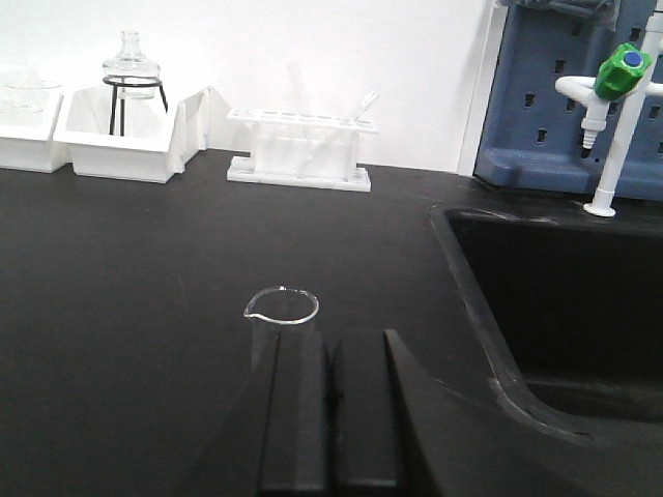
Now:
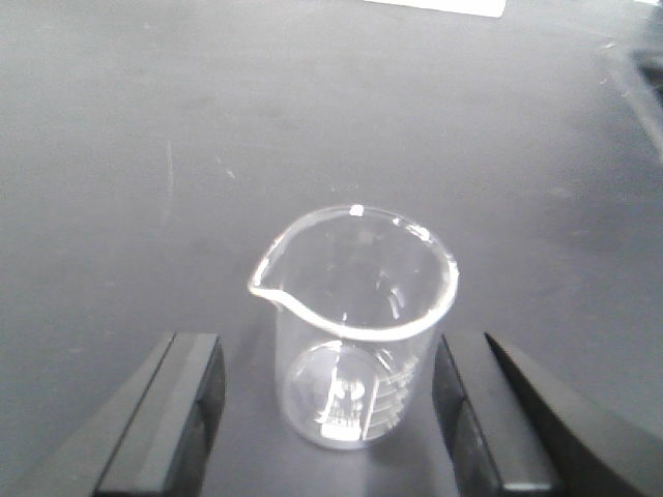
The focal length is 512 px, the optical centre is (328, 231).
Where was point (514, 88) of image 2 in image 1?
[373, 235]
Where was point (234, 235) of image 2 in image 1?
[222, 316]
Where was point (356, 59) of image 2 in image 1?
[281, 223]
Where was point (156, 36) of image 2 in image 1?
[156, 216]
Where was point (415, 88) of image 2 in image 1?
[316, 238]
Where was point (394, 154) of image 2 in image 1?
[304, 273]
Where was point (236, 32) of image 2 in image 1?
[205, 210]
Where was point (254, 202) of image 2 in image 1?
[230, 300]
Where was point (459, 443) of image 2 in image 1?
on the gripper
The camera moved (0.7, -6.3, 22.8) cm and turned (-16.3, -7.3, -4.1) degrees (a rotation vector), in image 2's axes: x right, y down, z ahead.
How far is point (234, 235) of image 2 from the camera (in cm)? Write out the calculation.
Same point in image 1: (222, 316)
Lens distortion: small
Corrected for the turn = (222, 316) rotated by (16.3, 7.3, 4.1) degrees = (289, 164)
Shift in y = 164 - 235 = -71 px
Pixels from centre = 164 - 231 = -67 px
Depth = (focal length * move down - pixels from centre * move ahead) / shift = (512 * (-6.3) - (-67) * 22.8) / (-71) = (-3225.6 - (-1527.6)) / (-71) = -1698 / (-71) = 23.9 cm
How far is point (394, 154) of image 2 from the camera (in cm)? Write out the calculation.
Same point in image 1: (304, 273)
Lens distortion: small
Corrected for the turn = (304, 273) rotated by (16.3, 7.3, 4.1) degrees = (372, 126)
Shift in y = 126 - 154 = -28 px
Pixels from centre = 126 - 231 = -105 px
Depth = (focal length * move down - pixels from centre * move ahead) / shift = (512 * (-6.3) - (-105) * 22.8) / (-28) = (-3225.6 - (-2394)) / (-28) = -831.6 / (-28) = 29.7 cm
